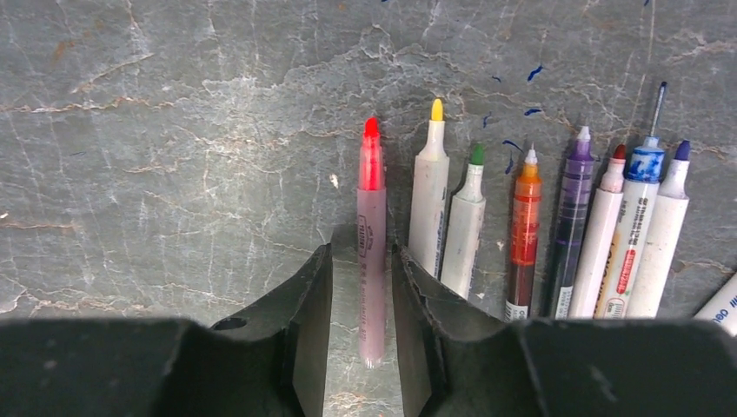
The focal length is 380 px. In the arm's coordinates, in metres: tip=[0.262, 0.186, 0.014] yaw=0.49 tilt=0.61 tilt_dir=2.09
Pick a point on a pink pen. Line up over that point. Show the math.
Pink pen: pixel (372, 190)
Where the gripper would land: (362, 251)
Offset right in the picture ≈ 0.005 m
Offset up in the picture ≈ 0.026 m
Picture right, in the arm's axes = (cos(yaw), sin(yaw)) = (cos(0.49), sin(0.49)) = (0.882, 0.471)
Picture up, in the arm's axes = (-sin(yaw), cos(yaw)) = (-0.471, 0.882)
Move = offset right · picture right + offset up · picture up = 0.005 · (0.882, 0.471) + 0.026 · (-0.471, 0.882) = (-0.008, 0.025) m
Goal = tip + move = (0.262, 0.186) + (-0.008, 0.025) = (0.254, 0.211) m
Length of the move = √((-0.008)² + 0.025²) = 0.026 m
Lined up before the move (within 0.02 m)? 0.026 ≥ 0.02, so no
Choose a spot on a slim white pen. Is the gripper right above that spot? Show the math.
Slim white pen: pixel (469, 201)
Where the gripper would land: (362, 251)
Offset right in the picture ≈ 0.041 m
Offset up in the picture ≈ 0.021 m
Picture right, in the arm's axes = (cos(yaw), sin(yaw)) = (cos(0.49), sin(0.49)) = (0.882, 0.471)
Picture up, in the arm's axes = (-sin(yaw), cos(yaw)) = (-0.471, 0.882)
Move = offset right · picture right + offset up · picture up = 0.041 · (0.882, 0.471) + 0.021 · (-0.471, 0.882) = (0.026, 0.038) m
Goal = tip + move = (0.262, 0.186) + (0.026, 0.038) = (0.288, 0.224) m
Length of the move = √(0.026² + 0.038²) = 0.046 m
Lined up (within 0.02 m)? 0.046 ≥ 0.02, so no
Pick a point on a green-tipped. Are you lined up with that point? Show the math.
Green-tipped: pixel (477, 154)
Where the gripper would land: (362, 251)
Offset right in the picture ≈ 0.044 m
Offset up in the picture ≈ 0.039 m
Picture right, in the arm's axes = (cos(yaw), sin(yaw)) = (cos(0.49), sin(0.49)) = (0.882, 0.471)
Picture up, in the arm's axes = (-sin(yaw), cos(yaw)) = (-0.471, 0.882)
Move = offset right · picture right + offset up · picture up = 0.044 · (0.882, 0.471) + 0.039 · (-0.471, 0.882) = (0.020, 0.055) m
Goal = tip + move = (0.262, 0.186) + (0.020, 0.055) = (0.282, 0.241) m
Length of the move = √(0.020² + 0.055²) = 0.059 m
Lined up (within 0.02 m)? 0.059 ≥ 0.02, so no
